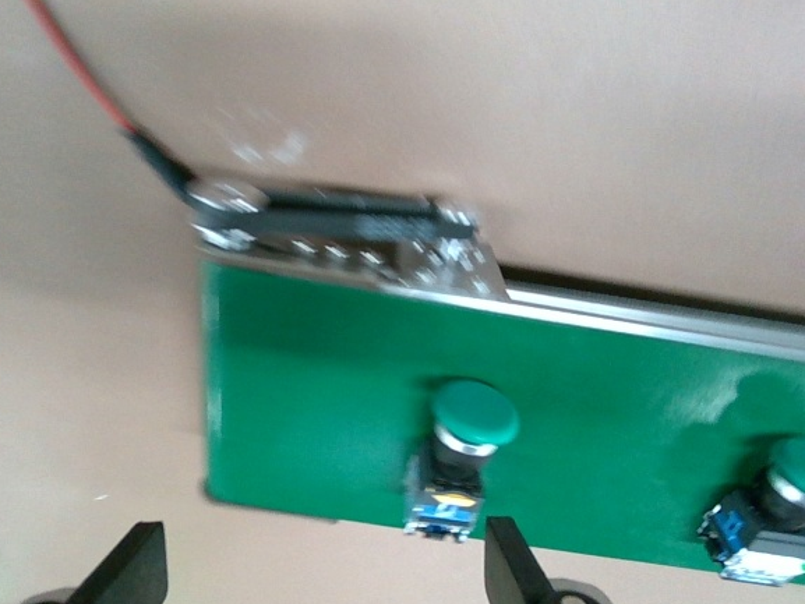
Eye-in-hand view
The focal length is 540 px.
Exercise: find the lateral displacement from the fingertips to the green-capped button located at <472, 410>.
right by 0.060 meters
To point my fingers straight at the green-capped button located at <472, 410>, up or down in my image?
up
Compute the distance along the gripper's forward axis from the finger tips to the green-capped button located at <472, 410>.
0.087 meters
